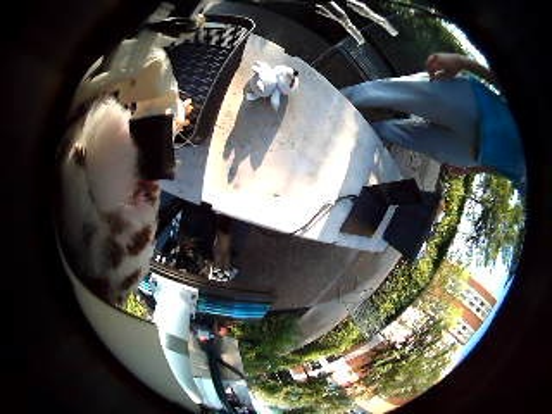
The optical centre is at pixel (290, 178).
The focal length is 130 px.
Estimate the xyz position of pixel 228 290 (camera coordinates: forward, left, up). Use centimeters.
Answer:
(26.5, 15.4, -26.0)

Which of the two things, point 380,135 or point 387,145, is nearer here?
point 380,135

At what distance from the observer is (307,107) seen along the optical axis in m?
0.383

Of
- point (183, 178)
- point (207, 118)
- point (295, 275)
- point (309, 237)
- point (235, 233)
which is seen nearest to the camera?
point (207, 118)

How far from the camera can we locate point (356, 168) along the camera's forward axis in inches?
20.40

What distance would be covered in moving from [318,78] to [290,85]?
17.4cm

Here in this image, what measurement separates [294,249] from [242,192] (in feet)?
3.209

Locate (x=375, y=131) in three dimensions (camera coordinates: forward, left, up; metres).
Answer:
(0.691, -0.566, 0.380)

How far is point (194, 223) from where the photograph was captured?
1.677 feet

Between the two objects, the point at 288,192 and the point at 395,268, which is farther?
the point at 395,268

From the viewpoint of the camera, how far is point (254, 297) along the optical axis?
0.284m

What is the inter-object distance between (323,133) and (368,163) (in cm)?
28.5

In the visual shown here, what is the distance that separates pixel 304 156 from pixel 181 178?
0.394 meters

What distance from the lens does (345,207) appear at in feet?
1.849

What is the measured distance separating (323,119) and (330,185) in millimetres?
247

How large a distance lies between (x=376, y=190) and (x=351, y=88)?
546 millimetres

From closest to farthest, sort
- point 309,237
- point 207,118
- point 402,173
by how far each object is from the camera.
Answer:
point 207,118, point 309,237, point 402,173

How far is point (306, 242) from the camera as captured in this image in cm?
120.0

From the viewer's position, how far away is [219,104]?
0.286m

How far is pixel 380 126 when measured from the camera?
646mm

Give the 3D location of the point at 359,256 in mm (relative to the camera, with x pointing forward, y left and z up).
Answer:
(1624, -1055, -958)

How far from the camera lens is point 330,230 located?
22.60 inches

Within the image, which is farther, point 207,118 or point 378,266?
point 378,266
